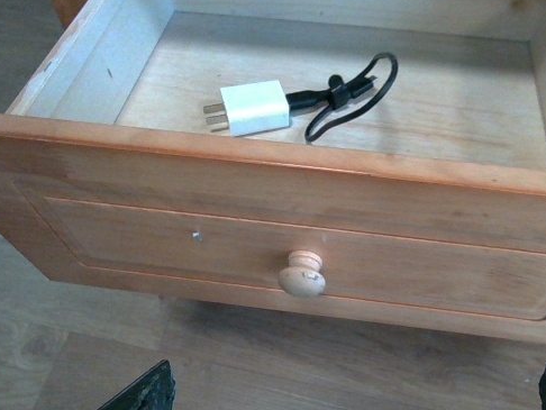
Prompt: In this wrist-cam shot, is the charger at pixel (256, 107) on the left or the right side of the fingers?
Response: left

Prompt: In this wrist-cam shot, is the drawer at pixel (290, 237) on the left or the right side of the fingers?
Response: left

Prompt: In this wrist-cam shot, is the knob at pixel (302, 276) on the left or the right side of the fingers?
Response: left

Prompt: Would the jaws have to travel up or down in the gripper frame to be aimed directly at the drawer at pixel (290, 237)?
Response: down

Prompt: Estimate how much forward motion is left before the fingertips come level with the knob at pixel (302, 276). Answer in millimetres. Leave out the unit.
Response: 117

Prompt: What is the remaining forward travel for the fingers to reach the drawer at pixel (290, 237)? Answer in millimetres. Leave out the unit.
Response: 126

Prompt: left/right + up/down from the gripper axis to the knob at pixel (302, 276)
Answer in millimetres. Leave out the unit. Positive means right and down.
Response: (-13, 45)

